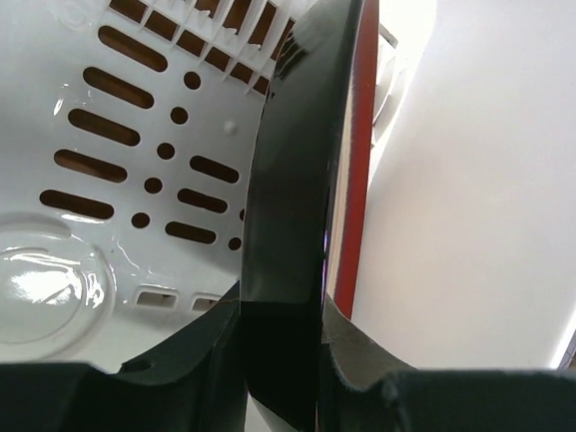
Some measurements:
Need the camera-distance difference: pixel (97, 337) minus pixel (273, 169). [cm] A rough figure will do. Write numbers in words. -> Ten centimetres
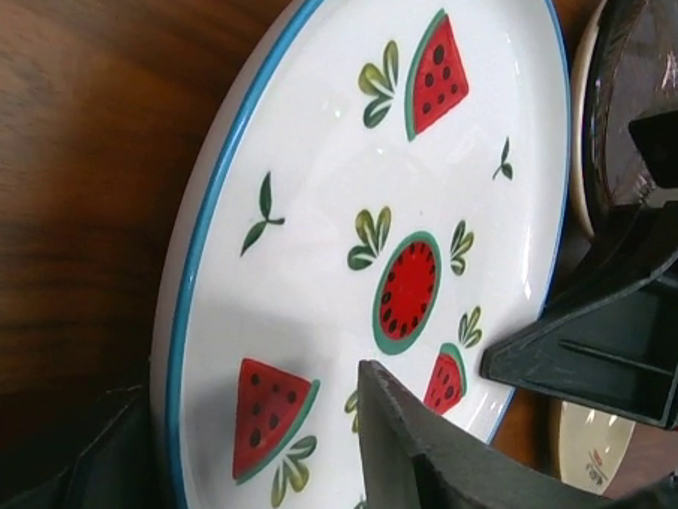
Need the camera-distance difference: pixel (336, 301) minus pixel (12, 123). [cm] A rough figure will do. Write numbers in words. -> Five centimetres
